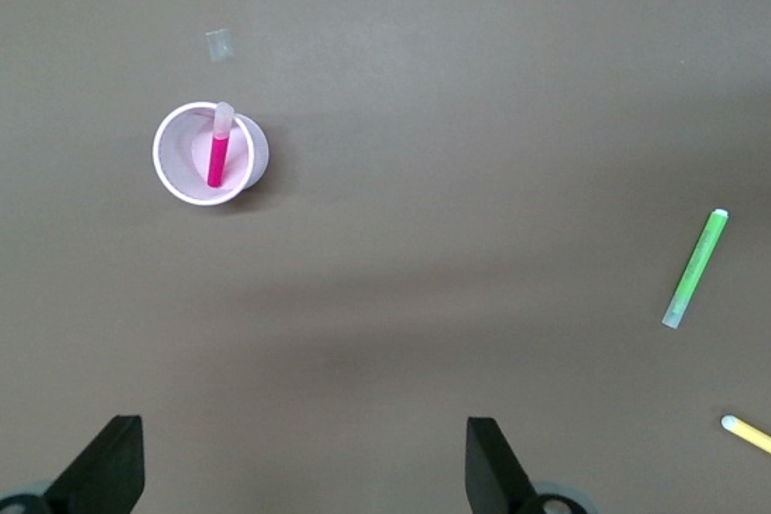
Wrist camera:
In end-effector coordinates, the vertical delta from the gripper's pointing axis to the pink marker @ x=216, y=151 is 9.6 cm up.
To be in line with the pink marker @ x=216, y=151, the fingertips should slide 10.7 cm to the left.
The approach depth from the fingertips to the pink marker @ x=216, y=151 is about 35.5 cm.
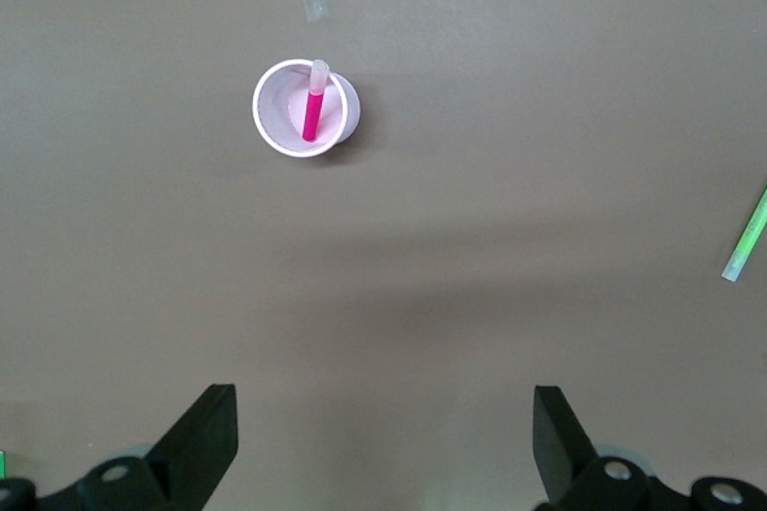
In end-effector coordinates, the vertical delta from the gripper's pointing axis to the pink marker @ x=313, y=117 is 12.1 cm up.
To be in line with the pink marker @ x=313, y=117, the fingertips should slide 9.8 cm to the left.
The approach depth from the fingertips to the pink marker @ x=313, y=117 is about 36.1 cm.
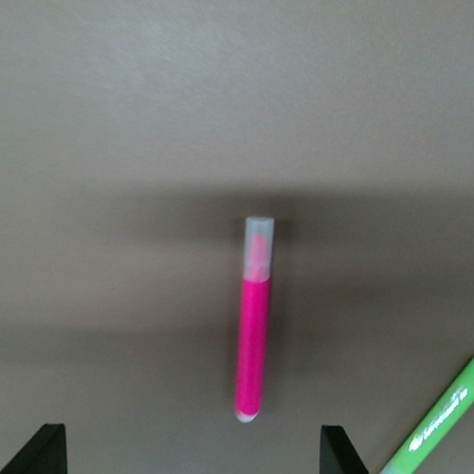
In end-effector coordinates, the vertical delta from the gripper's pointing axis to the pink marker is 1.6 cm up.
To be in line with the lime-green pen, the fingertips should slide 15.0 cm to the right.
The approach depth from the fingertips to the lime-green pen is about 10.4 cm.
